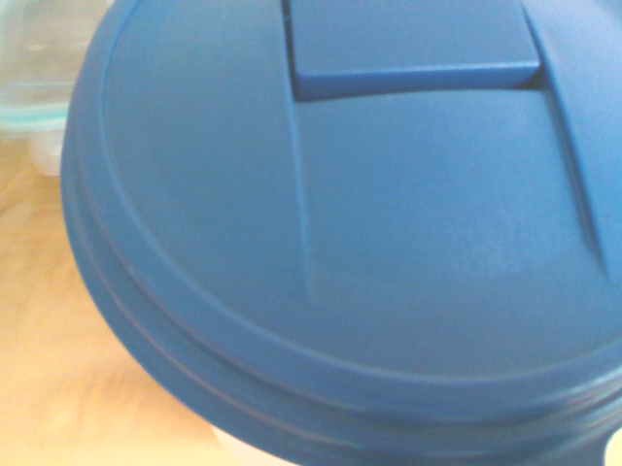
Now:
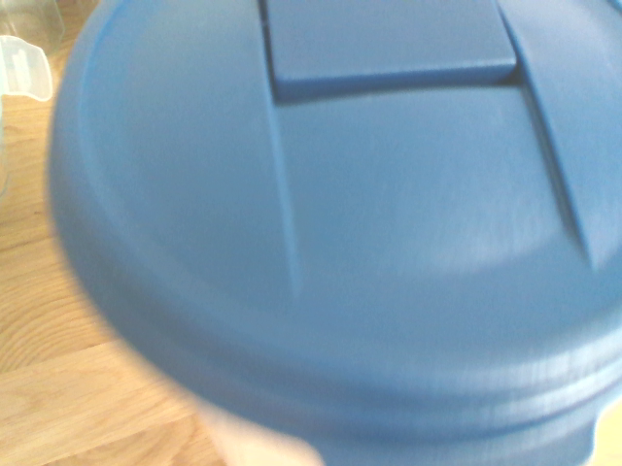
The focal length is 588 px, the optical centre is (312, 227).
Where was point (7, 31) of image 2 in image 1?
out of view
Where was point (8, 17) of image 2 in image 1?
out of view
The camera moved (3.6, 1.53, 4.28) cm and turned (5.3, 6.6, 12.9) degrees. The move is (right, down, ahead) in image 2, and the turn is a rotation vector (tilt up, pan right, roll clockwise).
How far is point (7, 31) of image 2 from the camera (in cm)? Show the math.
In image 1: out of view, so can't triangulate
Estimated depth ≈ 38.3 cm
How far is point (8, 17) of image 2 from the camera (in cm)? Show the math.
In image 1: out of view, so can't triangulate
Estimated depth ≈ 37.8 cm
